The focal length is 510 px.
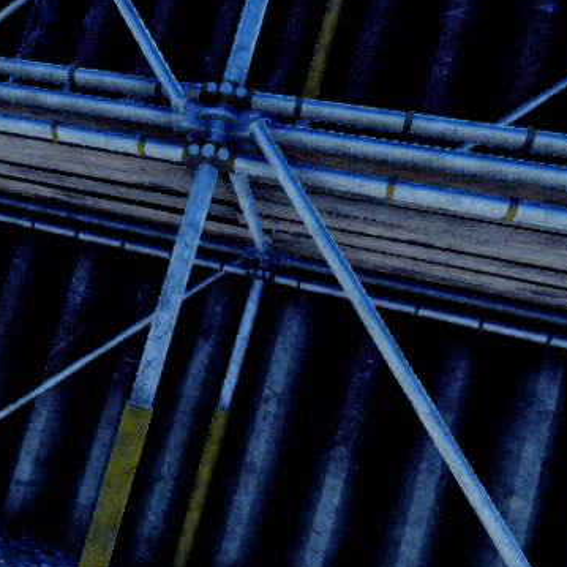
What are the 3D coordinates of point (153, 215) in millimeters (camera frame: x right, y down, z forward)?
(-784, -391, 3000)

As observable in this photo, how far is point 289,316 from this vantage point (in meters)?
3.26

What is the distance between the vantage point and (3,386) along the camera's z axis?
131 inches

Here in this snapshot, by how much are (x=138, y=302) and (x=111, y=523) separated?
205 centimetres

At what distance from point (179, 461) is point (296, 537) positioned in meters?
0.86

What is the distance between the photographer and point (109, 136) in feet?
5.91

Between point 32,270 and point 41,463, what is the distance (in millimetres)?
1383

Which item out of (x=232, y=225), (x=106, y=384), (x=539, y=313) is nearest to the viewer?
(x=232, y=225)

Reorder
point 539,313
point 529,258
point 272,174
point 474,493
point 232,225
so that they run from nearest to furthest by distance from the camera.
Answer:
point 474,493, point 272,174, point 529,258, point 232,225, point 539,313

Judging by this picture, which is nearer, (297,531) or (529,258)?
(529,258)

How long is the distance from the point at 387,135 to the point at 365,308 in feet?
7.94

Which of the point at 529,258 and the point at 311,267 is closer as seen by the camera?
the point at 529,258

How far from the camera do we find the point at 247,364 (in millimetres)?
3342

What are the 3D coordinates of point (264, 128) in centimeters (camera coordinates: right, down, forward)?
(-8, -49, 172)

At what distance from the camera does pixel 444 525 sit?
3.00 m

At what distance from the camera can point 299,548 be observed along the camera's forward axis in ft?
9.62

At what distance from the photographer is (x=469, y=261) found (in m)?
2.59

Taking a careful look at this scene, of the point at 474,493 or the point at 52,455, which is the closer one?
the point at 474,493

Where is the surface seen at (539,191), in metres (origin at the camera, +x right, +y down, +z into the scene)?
(0.81, -0.28, 1.82)

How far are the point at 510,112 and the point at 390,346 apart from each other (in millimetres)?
2552

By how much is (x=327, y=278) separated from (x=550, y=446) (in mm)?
1597

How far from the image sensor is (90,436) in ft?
10.5

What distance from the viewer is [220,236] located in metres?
3.31
